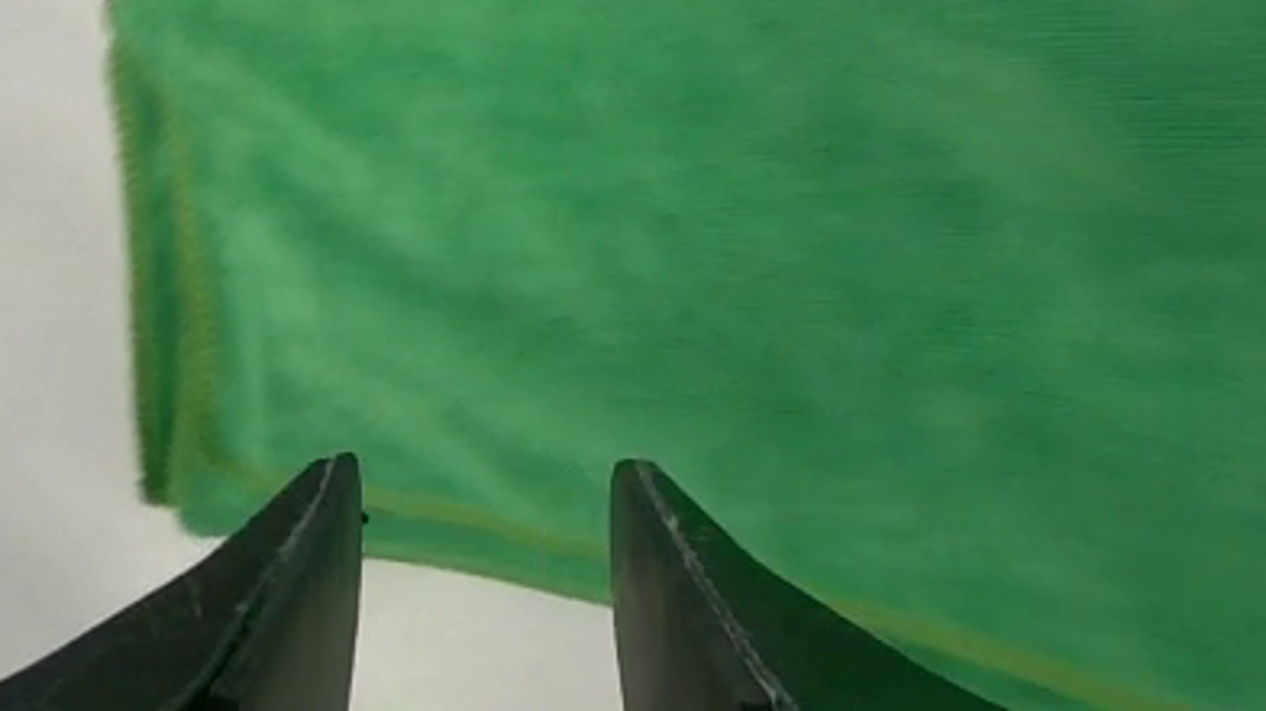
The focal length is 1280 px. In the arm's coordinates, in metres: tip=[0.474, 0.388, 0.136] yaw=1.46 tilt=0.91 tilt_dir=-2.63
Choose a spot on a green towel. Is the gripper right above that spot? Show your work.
Green towel: pixel (954, 211)
Where the gripper would land: (840, 351)
Offset right in the image: about 0.020 m
Offset up in the image: about 0.027 m
Image right, in the arm's axes = (cos(yaw), sin(yaw)) = (cos(1.46), sin(1.46)) = (0.111, 0.994)
Image up, in the arm's axes = (-sin(yaw), cos(yaw)) = (-0.994, 0.111)
Move = offset right * image right + offset up * image up = 0.020 * (0.111, 0.994) + 0.027 * (-0.994, 0.111) = (-0.025, 0.023) m
Target = tip + move = (0.474, 0.388) + (-0.025, 0.023) = (0.449, 0.411) m
Distance to move = sqrt((-0.025)^2 + 0.023^2) = 0.034 m
Lined up (within 0.02 m)? 0.034 >= 0.02, so no
